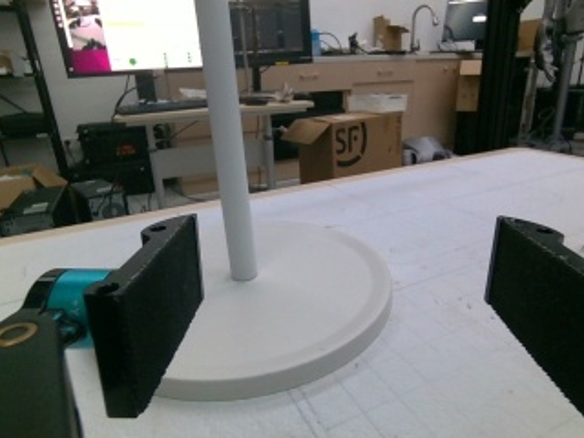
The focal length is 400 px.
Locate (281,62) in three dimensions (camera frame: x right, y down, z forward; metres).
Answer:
(-0.049, -0.773, 1.961)

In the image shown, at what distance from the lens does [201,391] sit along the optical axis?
0.197 meters

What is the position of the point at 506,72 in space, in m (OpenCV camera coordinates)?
(0.735, -0.504, 1.324)

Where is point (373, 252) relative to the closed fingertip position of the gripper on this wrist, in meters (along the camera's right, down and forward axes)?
(0.051, 0.020, 0.203)

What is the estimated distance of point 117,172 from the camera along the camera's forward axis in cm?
267.2

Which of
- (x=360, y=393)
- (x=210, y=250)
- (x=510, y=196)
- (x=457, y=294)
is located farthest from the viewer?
(x=510, y=196)

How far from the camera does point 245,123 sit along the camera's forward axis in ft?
7.444

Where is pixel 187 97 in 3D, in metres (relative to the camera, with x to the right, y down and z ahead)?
(-0.490, -0.569, 1.871)

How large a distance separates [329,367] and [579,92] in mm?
4335

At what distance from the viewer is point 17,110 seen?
2722 millimetres

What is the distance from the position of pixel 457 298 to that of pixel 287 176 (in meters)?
2.670

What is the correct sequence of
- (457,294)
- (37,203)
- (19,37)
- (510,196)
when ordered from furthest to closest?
(19,37) > (37,203) > (510,196) > (457,294)

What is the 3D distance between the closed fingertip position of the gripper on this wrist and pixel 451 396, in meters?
0.128

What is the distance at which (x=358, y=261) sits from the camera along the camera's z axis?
0.304m

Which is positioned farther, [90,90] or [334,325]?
[90,90]

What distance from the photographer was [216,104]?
243 mm

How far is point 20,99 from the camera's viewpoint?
270.4 centimetres

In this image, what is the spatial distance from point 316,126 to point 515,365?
175.9 centimetres

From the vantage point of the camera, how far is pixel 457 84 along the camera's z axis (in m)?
3.237

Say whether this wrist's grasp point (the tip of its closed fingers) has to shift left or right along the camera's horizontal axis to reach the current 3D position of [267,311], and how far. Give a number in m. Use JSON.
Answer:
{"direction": "left", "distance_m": 0.029}

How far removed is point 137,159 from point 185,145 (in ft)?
1.165

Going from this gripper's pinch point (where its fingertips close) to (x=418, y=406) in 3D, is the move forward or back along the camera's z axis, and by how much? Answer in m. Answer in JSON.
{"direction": "forward", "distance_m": 0.073}

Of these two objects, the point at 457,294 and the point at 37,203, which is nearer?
the point at 457,294

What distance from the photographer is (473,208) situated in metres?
0.425

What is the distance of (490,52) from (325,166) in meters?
0.876
